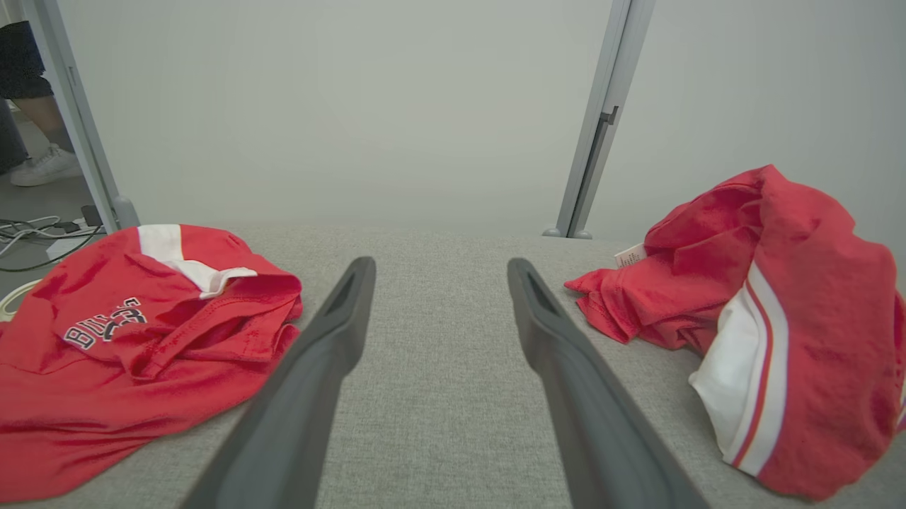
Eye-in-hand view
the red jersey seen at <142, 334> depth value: 21.5 centimeters.
